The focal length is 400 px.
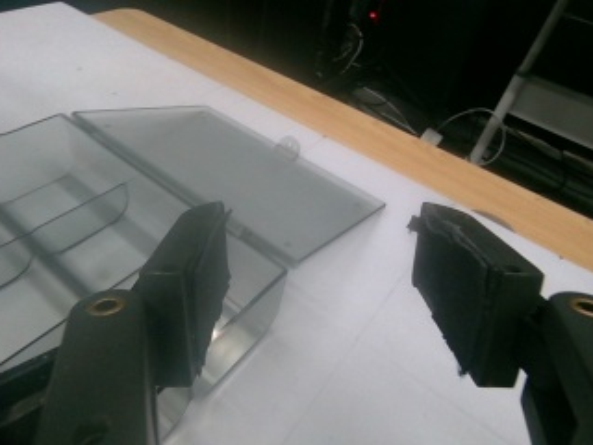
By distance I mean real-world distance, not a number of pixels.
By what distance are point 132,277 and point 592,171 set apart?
6.420ft

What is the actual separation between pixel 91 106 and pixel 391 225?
0.265 m

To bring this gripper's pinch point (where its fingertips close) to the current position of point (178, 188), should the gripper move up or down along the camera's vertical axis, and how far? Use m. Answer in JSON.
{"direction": "up", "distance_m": 0.025}

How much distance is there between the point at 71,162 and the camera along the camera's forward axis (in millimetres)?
269

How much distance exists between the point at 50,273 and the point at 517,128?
1676 mm

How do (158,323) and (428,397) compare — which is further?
(428,397)

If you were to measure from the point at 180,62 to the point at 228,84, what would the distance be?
0.236 ft

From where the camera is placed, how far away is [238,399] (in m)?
0.183

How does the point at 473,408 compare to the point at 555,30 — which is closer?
the point at 473,408

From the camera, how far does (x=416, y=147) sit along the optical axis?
395 millimetres

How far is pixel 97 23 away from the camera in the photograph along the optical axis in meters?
0.458

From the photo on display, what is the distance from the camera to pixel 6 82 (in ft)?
1.127

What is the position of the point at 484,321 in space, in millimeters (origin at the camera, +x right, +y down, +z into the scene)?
(34, 18, 74)

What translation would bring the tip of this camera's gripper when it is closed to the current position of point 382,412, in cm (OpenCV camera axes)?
(3.3, 8.2, 7.5)

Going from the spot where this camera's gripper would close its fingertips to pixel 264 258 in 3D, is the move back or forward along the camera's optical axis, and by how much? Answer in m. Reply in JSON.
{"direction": "forward", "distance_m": 0.071}

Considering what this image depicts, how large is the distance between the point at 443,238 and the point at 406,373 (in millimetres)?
140

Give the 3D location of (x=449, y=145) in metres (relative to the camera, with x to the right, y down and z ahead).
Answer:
(0.616, -0.310, 1.631)

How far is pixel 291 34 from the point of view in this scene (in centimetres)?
144.4

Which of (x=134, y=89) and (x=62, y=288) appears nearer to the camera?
(x=62, y=288)

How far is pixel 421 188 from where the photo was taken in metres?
0.317

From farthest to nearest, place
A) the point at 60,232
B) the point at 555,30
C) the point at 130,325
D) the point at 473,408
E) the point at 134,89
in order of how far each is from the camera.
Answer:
the point at 555,30
the point at 134,89
the point at 60,232
the point at 473,408
the point at 130,325

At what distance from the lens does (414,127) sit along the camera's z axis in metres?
1.725

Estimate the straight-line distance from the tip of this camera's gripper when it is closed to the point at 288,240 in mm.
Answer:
146

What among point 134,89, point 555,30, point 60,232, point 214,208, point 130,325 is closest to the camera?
point 130,325

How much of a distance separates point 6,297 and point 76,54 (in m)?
0.293

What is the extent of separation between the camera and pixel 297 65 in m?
1.551

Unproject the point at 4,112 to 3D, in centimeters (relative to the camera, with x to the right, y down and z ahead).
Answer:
(-23.2, -8.8, 31.3)
